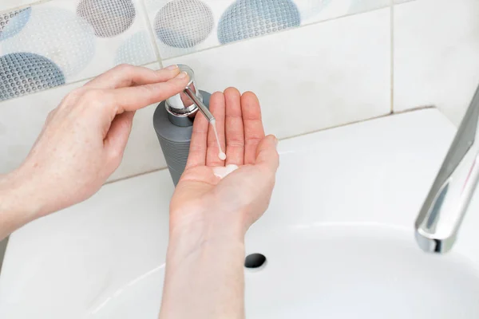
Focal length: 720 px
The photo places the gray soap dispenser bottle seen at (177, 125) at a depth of 81.1 cm.
